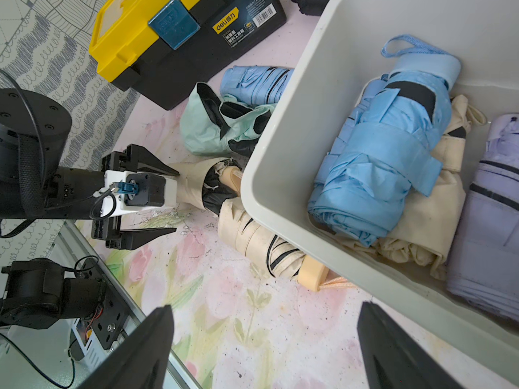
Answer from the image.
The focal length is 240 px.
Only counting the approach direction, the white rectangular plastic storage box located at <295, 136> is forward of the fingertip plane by 15 centimetres.
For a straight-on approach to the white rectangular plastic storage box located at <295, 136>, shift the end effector 3 centimetres to the right and 2 centimetres up.
